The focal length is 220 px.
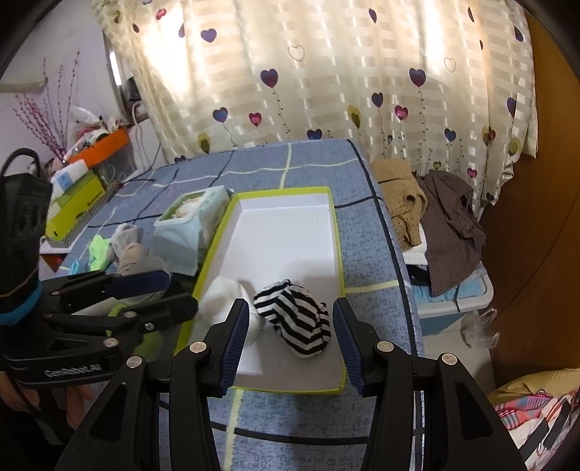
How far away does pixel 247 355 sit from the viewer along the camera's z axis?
198mm

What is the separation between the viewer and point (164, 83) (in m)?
0.49

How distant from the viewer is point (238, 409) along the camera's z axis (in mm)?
159

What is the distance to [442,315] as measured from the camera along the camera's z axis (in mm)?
528

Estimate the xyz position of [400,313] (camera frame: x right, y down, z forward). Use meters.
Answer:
(0.112, 0.068, 0.198)

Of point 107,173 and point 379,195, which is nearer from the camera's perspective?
point 379,195

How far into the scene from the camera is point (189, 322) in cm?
20.0

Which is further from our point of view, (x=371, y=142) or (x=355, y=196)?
(x=371, y=142)

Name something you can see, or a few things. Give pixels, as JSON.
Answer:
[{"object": "clothes", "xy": [428, 210]}, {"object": "yellow-green box", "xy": [76, 207]}]

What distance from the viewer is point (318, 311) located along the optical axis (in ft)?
0.61

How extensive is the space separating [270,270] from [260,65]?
0.61m

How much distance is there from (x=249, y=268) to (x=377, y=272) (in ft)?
0.52

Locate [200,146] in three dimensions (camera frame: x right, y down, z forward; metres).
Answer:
(-0.292, -0.329, 0.640)

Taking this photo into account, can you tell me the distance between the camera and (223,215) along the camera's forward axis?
32.2 cm

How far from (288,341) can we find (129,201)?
601 mm

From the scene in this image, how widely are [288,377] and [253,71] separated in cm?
73.7

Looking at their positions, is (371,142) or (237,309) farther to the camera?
(371,142)

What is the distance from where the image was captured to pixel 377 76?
447mm
